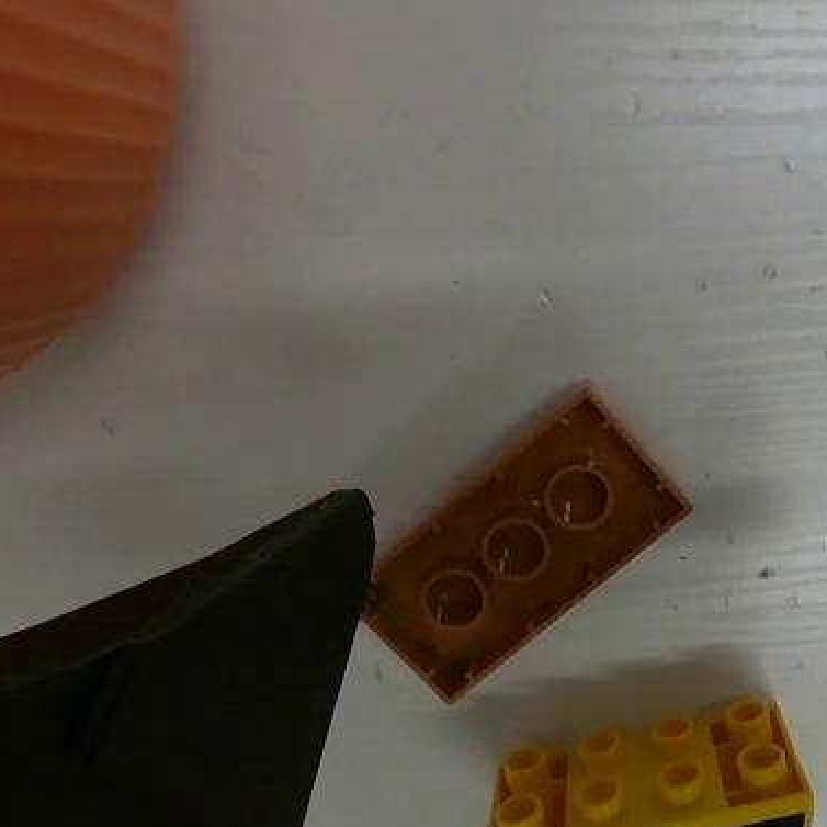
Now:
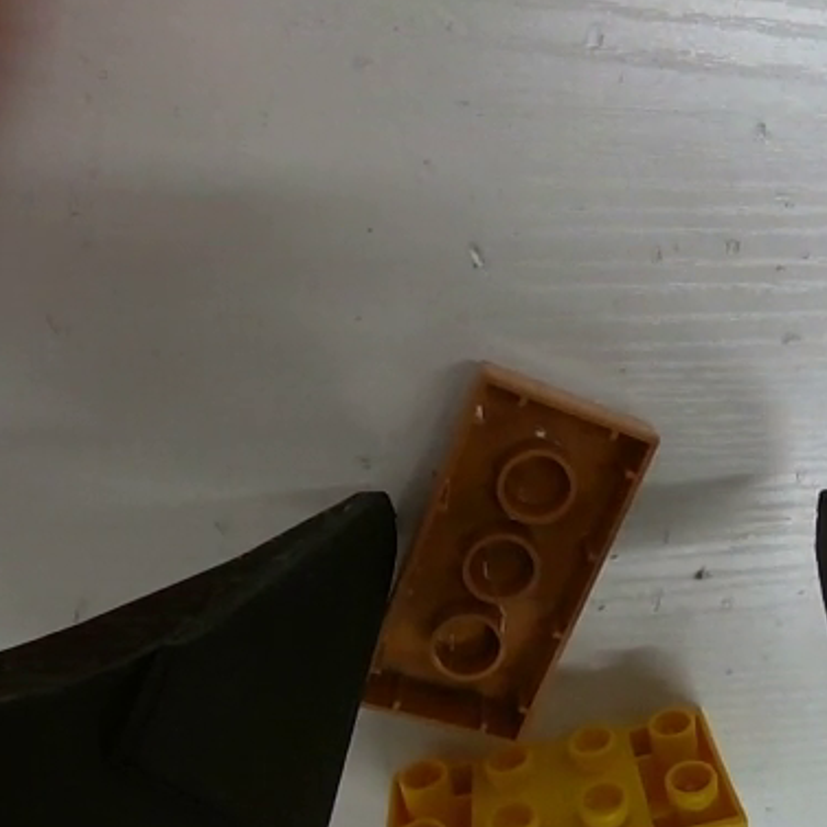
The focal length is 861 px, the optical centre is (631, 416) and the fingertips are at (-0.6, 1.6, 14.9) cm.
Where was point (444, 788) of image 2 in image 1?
[542, 770]
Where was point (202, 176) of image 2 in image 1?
[322, 249]
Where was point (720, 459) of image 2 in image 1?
[774, 465]
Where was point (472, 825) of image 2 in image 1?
[567, 800]
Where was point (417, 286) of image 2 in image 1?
[497, 327]
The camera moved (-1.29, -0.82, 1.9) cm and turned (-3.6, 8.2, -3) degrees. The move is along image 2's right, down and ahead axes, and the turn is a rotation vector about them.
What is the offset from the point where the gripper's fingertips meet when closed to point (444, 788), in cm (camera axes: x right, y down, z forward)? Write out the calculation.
In image 1: (542, 770)
Lens distortion: small
Corrected for the turn = (542, 770) rotated by (3.6, -8.2, 3) degrees = (401, 708)
Parallax in y = 708 - 788 = -80 px
Pixels from centre = 708 - 416 = 292 px
Depth = (focal length × move down - pixels from centre × move ahead) / parallax = (861 × (-0.82) - 292 × 1.9) / (-80) = (-706.02 - 554.8) / (-80) = -1260.82 / (-80) = 15.8 cm
Right of the camera = (x - centre x) × depth / focal length = (444 - 631) × 15.8 / 861 = -3.4 cm
Down from the camera = (y - centre y) × depth / focal length = (788 - 416) × 15.8 / 861 = 6.8 cm
Offset = (right, down, depth) - fingertips = (-3.4, 6.8, 15.8) - (-0.6, 1.6, 14.9) = (-2.8, 5.2, 0.9) cm
Is that point where the fingertips would close? no
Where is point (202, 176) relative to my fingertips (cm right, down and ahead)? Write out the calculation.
In image 1: (322, 249)
Lens distortion: small, but the shift is too small to rely on once the turn is undone
Depth ≈ 13.1 cm
Right of the camera = (x - centre x) × depth / focal length = (202 - 631) × 13.1 / 861 = -6.5 cm
Down from the camera = (y - centre y) × depth / focal length = (176 - 416) × 13.1 / 861 = -3.7 cm
Offset = (right, down, depth) - fingertips = (-6.5, -3.7, 13.1) - (-0.6, 1.6, 14.9) = (-5.9, -5.3, -1.8) cm
Is that point where the fingertips would close? no
